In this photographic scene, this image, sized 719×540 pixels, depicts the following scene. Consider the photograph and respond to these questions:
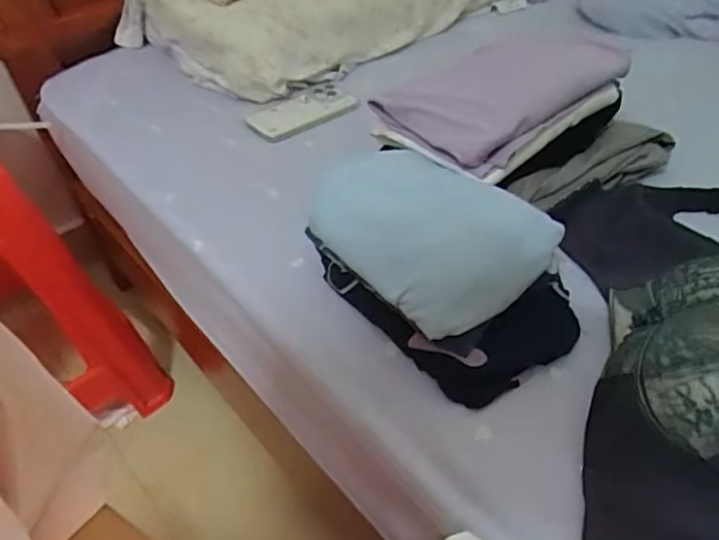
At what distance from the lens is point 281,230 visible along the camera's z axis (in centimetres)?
64.2

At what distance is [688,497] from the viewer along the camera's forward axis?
39.5cm

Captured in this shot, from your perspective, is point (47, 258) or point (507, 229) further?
point (47, 258)

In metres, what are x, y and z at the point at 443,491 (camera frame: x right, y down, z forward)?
(0.064, 0.167, 0.459)

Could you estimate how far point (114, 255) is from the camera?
4.177ft

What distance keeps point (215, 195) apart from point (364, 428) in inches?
13.87

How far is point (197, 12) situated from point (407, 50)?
1.002 feet

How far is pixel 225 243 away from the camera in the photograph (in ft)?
2.208

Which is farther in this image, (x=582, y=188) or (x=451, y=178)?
(x=582, y=188)

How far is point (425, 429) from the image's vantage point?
48.8cm

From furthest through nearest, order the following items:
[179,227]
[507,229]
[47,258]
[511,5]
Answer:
[511,5] → [47,258] → [179,227] → [507,229]

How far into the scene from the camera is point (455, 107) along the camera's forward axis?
58.6 centimetres

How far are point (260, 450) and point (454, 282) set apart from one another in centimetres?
60.0

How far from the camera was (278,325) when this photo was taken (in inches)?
23.50

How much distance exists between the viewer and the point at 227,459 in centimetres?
96.8

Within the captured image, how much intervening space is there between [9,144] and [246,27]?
27.28 inches

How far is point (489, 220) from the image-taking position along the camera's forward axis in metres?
0.480

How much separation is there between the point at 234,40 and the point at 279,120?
126 mm

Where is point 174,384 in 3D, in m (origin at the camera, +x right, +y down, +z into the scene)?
(-0.343, 0.212, 1.169)

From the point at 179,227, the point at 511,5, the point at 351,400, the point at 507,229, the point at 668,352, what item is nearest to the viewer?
the point at 668,352

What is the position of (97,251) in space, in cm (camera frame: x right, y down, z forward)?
(-53.5, -3.9, 130.0)

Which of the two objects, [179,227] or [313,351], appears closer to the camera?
[313,351]

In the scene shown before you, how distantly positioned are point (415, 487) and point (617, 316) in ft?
0.699
